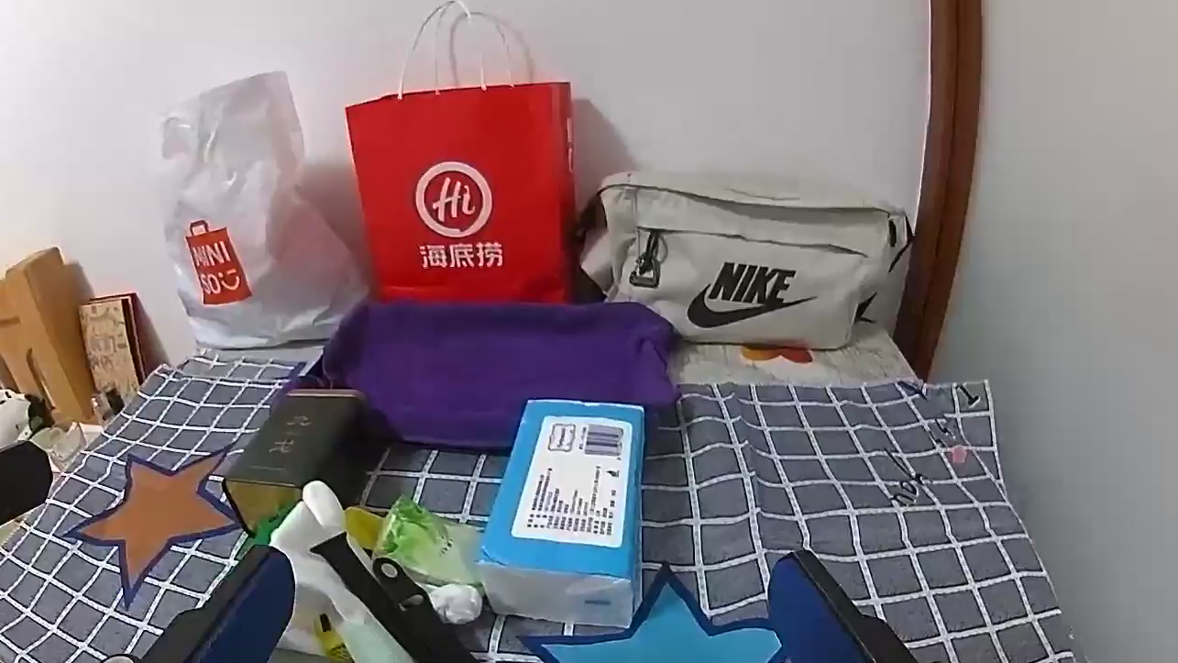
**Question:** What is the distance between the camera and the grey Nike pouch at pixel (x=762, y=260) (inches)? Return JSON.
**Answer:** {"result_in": 21.5}

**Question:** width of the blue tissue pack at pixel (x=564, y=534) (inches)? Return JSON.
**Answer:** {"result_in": 3.5}

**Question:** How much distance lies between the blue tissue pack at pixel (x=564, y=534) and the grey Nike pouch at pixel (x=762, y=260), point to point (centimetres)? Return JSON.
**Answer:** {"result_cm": 38.5}

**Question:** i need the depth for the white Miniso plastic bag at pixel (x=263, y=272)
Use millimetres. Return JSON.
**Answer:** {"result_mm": 566}

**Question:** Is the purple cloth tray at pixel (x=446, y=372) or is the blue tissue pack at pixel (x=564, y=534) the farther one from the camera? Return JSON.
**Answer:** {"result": "purple cloth tray"}

